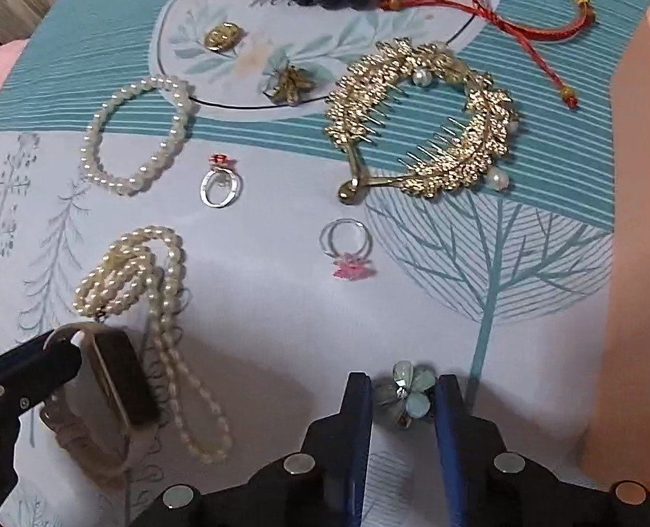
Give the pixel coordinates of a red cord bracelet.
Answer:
[533, 1]

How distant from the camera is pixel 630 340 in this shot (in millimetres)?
94

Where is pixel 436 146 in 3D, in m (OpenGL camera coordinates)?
(0.040, 0.045, -0.141)

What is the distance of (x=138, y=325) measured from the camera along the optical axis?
16.1 cm

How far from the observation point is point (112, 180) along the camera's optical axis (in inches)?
7.05

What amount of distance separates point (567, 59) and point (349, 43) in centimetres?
10.0

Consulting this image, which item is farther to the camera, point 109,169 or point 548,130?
point 109,169

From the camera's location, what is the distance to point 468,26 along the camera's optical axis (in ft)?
0.50

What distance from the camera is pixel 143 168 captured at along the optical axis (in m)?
0.17

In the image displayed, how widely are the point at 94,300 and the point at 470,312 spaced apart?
0.17 metres

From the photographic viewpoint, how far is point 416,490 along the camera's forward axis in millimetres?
119

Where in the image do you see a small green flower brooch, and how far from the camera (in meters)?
(406, 402), 0.123 meters

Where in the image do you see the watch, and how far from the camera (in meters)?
[116,385], 0.131 meters

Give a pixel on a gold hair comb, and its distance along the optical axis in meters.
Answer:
(429, 118), 0.147 meters

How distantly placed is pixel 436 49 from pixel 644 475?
171 mm

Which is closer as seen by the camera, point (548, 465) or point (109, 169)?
point (548, 465)

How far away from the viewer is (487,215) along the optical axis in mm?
133

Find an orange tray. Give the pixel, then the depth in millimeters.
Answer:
(637, 209), 101 millimeters

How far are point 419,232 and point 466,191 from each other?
24 mm

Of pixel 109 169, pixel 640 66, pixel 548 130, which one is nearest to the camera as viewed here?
pixel 640 66

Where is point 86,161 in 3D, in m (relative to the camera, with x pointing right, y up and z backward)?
(-0.135, 0.057, -0.188)

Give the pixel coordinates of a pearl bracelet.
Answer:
(142, 138)

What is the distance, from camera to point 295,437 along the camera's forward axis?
0.438 ft
